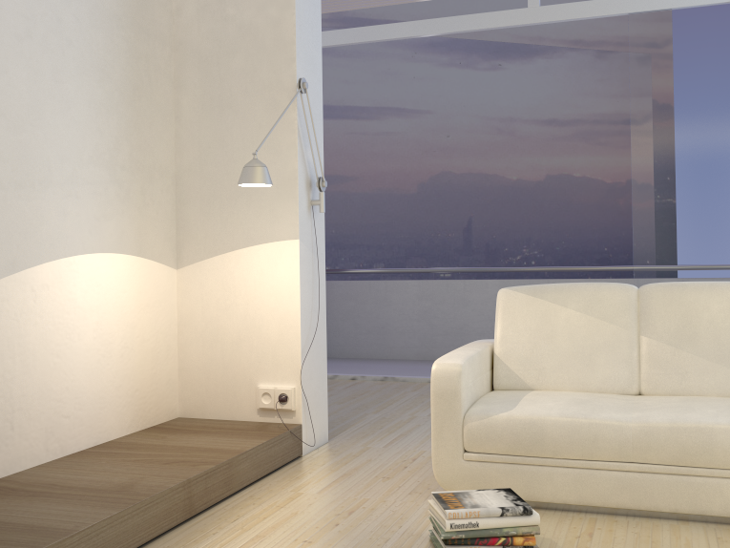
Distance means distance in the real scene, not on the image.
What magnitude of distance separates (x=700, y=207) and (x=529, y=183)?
607 cm

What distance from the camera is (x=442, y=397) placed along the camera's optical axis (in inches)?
135

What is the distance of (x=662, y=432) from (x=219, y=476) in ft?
5.68

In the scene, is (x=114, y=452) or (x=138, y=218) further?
(x=138, y=218)

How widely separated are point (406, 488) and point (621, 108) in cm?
1025

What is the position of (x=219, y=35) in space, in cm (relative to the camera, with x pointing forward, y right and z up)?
(436, -75, 124)

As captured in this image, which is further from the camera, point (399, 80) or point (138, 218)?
point (399, 80)

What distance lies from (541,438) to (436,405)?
0.43 meters

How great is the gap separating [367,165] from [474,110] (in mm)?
1800

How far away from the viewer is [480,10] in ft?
40.1

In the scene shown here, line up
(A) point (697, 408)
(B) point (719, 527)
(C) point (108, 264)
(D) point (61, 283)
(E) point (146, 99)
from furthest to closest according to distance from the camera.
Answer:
(E) point (146, 99) > (C) point (108, 264) > (D) point (61, 283) > (A) point (697, 408) > (B) point (719, 527)

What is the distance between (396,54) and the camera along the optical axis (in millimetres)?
11310

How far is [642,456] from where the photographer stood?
10.4 feet

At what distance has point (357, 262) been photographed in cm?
1114

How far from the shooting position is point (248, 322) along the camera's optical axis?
14.2ft

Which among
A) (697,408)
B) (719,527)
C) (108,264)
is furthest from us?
(108,264)

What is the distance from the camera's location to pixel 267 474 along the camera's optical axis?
3911mm

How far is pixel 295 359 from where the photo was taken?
14.0ft

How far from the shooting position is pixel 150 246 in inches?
167

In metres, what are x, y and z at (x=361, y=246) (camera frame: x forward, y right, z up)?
(11.16, -0.05, 0.36)

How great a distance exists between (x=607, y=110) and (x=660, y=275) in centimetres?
698

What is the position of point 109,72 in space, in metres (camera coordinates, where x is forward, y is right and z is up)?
(3.92, -1.20, 0.95)

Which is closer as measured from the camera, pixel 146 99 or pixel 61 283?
pixel 61 283
